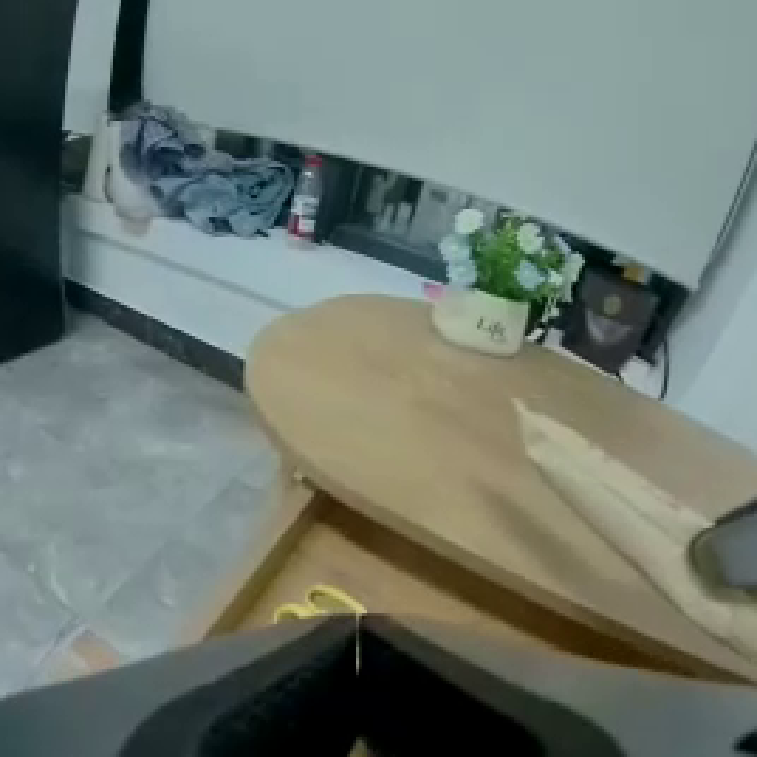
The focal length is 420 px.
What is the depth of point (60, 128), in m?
0.832
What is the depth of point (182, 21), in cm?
101.1
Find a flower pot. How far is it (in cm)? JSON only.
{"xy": [473, 320], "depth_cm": 52.8}
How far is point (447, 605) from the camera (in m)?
0.334
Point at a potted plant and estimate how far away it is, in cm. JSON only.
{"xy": [504, 269], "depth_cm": 48.4}
